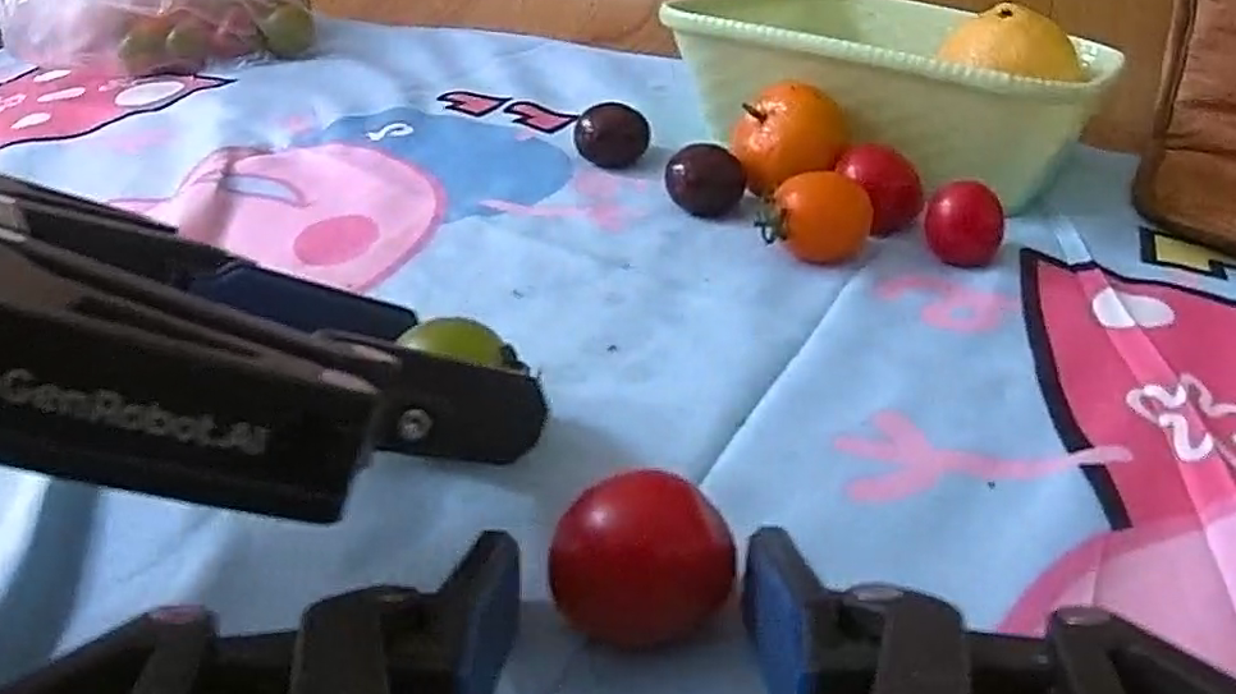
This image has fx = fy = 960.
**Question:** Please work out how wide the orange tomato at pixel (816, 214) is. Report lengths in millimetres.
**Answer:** 31 millimetres

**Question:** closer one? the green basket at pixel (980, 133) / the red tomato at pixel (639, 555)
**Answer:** The red tomato

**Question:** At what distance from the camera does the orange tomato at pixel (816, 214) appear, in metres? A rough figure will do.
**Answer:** 0.27 metres

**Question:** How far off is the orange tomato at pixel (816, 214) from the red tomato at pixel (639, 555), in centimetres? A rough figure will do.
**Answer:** 16 centimetres

